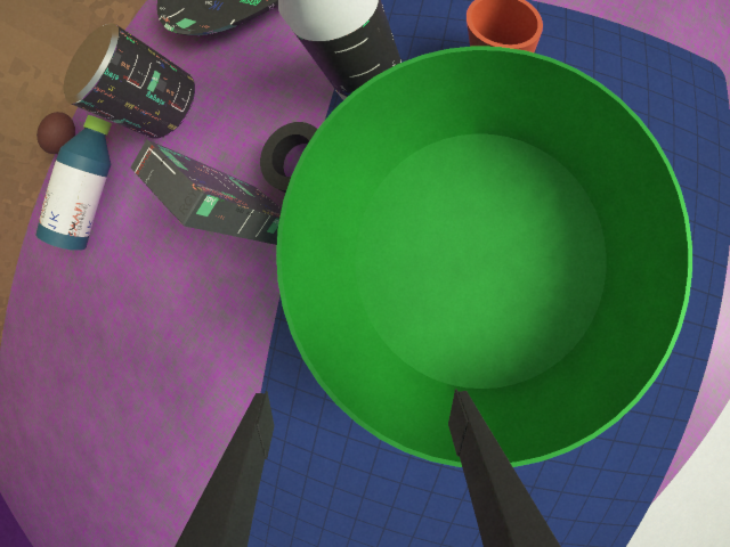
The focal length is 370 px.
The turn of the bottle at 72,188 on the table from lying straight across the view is 67 degrees.
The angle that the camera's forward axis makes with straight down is 15 degrees.
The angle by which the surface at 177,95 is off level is 90 degrees.
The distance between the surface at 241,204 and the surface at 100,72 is 7 inches.
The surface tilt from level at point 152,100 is 90 degrees.
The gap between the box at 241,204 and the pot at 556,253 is 1 inch.
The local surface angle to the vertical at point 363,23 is 1 degree.
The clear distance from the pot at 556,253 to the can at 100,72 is 7 inches.
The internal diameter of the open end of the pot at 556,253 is 8 inches.
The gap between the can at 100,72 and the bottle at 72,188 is 1 inch.
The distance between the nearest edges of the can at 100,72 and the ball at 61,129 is 5 inches.
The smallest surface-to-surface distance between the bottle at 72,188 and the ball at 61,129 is 2 inches.
